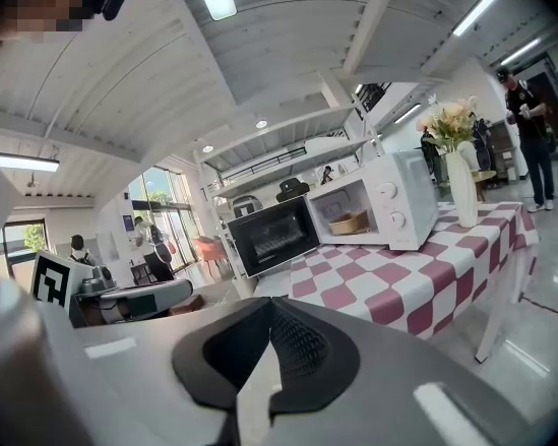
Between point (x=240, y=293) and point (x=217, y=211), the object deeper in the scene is point (x=240, y=293).
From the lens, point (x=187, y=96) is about 1.49 m away.
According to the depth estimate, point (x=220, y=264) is 3.49 m from the camera.
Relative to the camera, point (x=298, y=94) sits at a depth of 1.95 m.
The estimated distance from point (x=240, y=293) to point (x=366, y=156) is 2.39 m.
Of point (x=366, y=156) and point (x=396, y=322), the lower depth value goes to point (x=396, y=322).
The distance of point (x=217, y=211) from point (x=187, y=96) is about 1.66 m.
